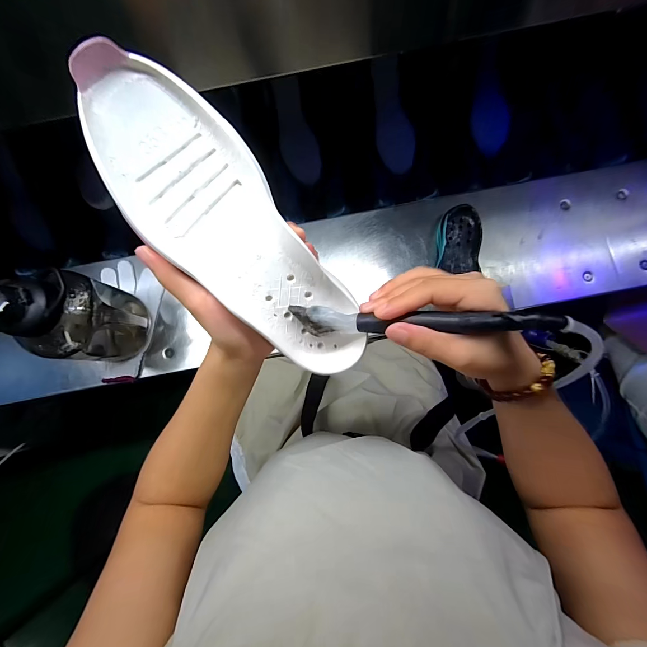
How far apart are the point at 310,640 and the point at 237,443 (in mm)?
447

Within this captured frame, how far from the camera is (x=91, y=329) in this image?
463 millimetres

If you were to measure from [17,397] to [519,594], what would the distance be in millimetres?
783

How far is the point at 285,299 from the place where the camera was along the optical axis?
0.812ft

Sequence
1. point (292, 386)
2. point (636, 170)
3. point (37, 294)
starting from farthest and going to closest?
1. point (636, 170)
2. point (292, 386)
3. point (37, 294)

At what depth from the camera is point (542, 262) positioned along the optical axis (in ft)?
1.940

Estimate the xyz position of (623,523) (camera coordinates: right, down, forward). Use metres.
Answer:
(0.238, 0.159, 0.252)

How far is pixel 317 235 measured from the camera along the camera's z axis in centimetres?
61.1

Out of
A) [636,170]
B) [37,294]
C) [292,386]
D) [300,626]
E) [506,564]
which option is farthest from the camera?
[636,170]

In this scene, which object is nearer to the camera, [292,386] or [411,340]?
[411,340]

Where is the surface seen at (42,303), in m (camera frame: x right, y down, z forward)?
(-0.353, -0.025, 0.399)

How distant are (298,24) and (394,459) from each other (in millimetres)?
806

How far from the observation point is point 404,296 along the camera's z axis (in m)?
0.211

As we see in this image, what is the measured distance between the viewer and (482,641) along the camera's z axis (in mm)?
150

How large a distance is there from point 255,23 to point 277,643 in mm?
876

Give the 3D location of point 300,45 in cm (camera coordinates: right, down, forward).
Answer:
(-4.7, -57.4, 65.5)

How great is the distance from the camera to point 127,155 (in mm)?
193

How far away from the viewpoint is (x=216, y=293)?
220mm

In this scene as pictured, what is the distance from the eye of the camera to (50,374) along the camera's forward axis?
591 millimetres

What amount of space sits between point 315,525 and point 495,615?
0.343 feet

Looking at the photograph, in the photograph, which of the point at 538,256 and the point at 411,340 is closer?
the point at 411,340

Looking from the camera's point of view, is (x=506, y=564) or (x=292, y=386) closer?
(x=506, y=564)

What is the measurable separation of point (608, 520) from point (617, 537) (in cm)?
1.3
